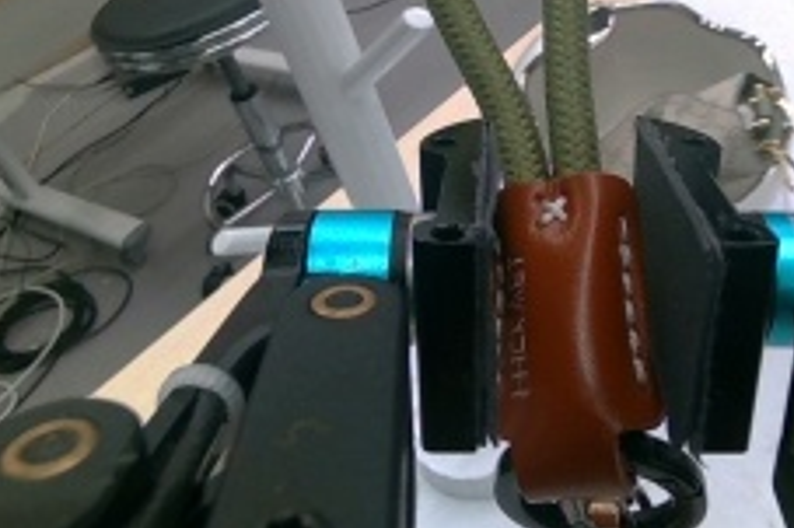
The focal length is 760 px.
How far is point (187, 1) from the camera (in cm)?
107.0
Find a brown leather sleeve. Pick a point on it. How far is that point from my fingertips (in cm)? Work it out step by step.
Where the fingertips would meet: pixel (561, 228), depth ≈ 11.4 cm
Brown leather sleeve: pixel (582, 396), depth ≈ 8.5 cm
Ahead = object depth − fingertip depth = 8.5 − 11.4 = -2.9 cm
Right of the fingertips ≈ 0.0 cm
Down from the fingertips ≈ 1.7 cm
Distance = √(ahead² + right² + down²) = √((-2.9)² + 0.0² + 1.7²) = 3.4 cm
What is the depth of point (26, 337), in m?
1.38
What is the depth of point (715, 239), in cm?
8.0
